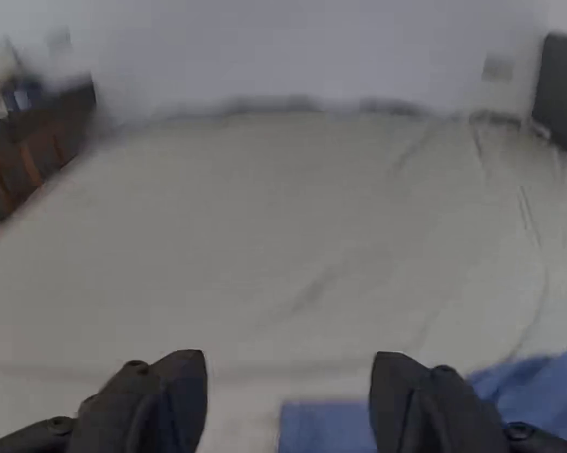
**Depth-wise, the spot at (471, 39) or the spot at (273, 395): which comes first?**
the spot at (273, 395)

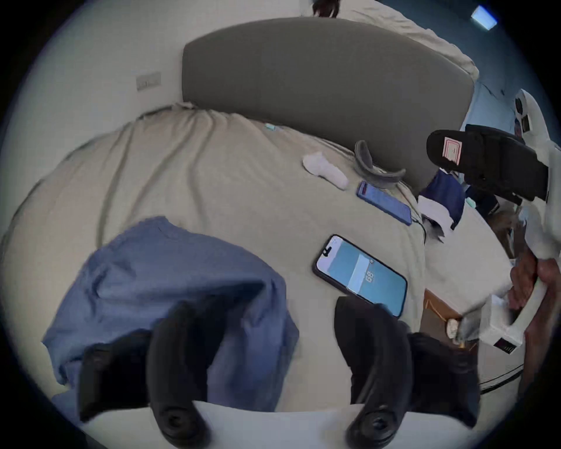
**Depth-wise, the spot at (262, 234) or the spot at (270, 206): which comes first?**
the spot at (262, 234)

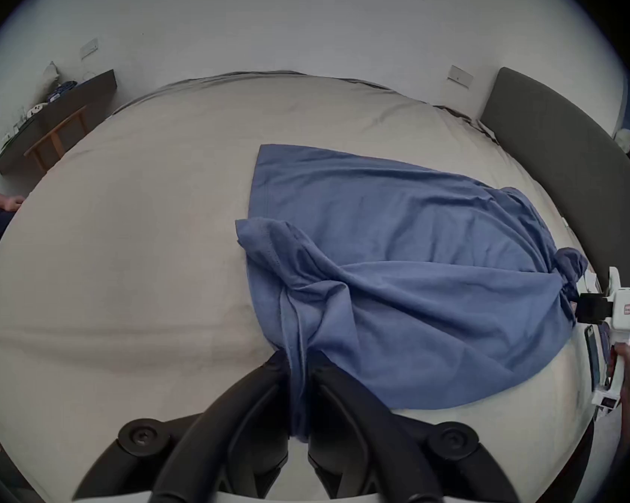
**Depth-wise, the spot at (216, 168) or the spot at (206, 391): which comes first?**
the spot at (206, 391)

